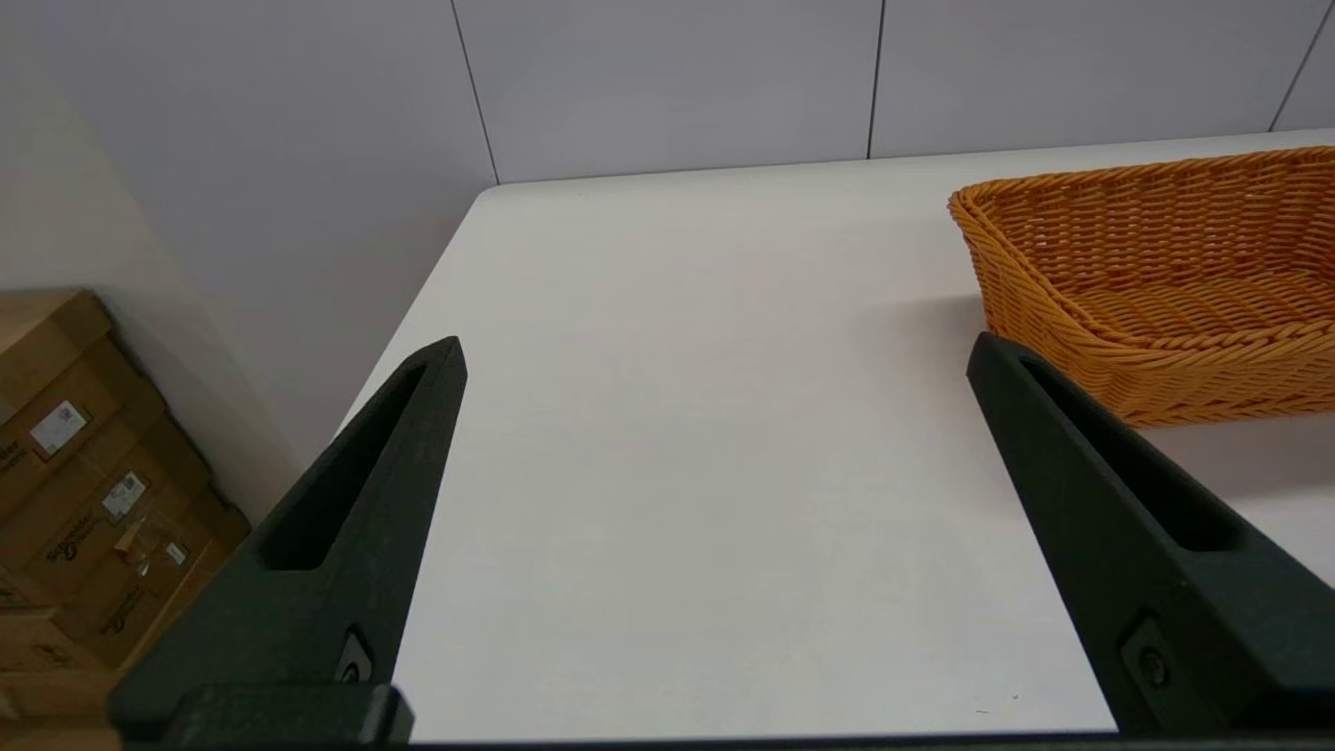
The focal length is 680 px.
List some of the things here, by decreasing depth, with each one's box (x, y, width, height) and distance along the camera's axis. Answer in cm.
- brown cardboard box: [0, 514, 210, 158]; 92.6 cm
- brown cardboard box: [0, 415, 208, 193]; 84.4 cm
- brown cardboard box: [0, 338, 142, 180]; 82.0 cm
- brown cardboard box: [0, 290, 111, 135]; 80.9 cm
- brown wicker basket: [949, 147, 386, 279]; 45.7 cm

